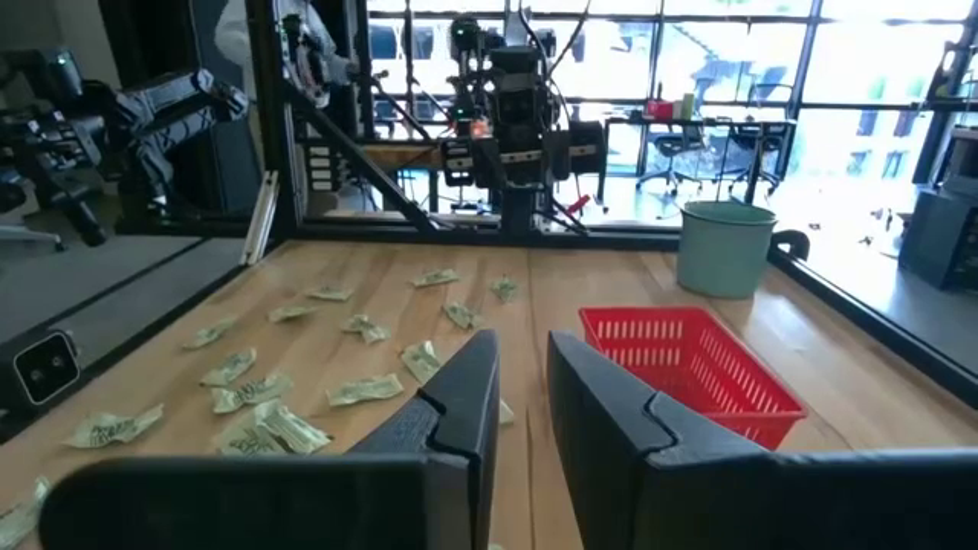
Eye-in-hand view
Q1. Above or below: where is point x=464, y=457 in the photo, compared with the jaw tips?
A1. below

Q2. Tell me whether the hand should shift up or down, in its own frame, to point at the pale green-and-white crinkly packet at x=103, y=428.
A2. down

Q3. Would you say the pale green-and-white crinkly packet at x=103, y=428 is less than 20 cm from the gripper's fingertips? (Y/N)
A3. N

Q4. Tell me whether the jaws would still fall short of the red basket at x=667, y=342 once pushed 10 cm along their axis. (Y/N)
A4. Y

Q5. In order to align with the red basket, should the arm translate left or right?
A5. right

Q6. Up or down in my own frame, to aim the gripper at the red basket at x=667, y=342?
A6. down

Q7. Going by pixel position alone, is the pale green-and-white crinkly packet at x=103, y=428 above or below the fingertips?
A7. below

